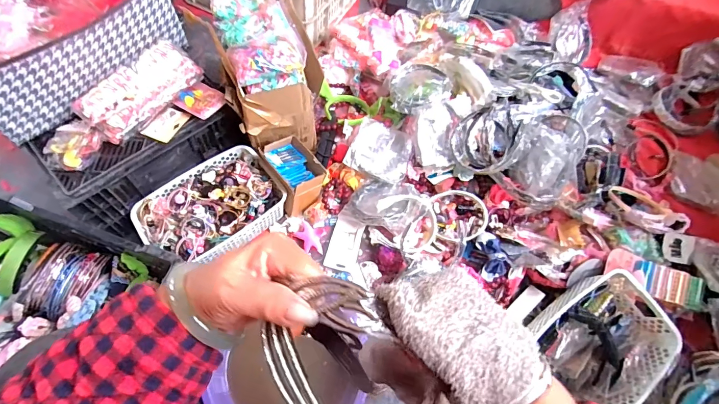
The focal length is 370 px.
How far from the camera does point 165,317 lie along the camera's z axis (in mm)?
236

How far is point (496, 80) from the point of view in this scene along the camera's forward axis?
3.379 ft

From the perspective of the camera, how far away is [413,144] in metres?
0.93

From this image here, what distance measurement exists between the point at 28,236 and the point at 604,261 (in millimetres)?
1153

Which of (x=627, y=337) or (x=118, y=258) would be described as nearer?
(x=118, y=258)

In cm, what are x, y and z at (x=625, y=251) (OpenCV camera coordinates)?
(57.7, 10.9, 84.3)

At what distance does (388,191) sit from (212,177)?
0.41 metres

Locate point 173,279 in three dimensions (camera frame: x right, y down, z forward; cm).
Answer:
(-13.5, 5.6, 25.8)

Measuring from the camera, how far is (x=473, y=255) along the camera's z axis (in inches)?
34.66

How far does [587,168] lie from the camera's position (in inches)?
36.22

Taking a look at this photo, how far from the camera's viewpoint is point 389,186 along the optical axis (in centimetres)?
90.4

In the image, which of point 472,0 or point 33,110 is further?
point 472,0

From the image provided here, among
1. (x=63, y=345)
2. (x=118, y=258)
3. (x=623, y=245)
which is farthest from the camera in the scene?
(x=623, y=245)

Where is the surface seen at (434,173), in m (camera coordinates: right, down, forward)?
(0.178, -0.069, 0.917)

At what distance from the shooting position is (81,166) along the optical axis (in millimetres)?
669

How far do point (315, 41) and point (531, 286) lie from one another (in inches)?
35.86

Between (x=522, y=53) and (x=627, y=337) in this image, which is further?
(x=522, y=53)

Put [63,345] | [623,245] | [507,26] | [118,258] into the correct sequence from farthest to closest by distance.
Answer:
[507,26], [623,245], [118,258], [63,345]

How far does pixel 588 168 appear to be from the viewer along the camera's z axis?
921 millimetres

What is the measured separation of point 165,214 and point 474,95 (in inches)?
30.50

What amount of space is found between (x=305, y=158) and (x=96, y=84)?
0.44 metres

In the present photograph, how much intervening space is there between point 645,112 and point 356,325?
1.30 meters

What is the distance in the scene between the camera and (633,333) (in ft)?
2.58
